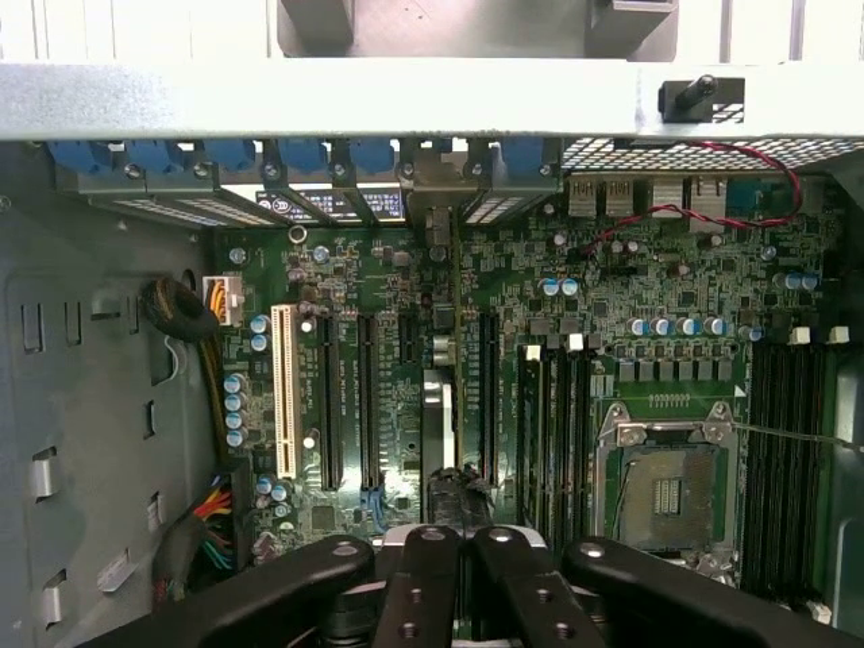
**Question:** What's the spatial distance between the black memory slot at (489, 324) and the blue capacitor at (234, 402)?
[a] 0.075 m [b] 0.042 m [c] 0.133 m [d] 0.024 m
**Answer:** c

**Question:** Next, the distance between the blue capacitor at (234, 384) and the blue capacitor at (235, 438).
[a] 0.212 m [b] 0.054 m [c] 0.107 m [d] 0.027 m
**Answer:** d

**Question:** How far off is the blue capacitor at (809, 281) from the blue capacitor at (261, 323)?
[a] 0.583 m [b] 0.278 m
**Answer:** b

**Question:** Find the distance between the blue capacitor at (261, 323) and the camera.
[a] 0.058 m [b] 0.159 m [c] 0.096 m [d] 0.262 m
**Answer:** d

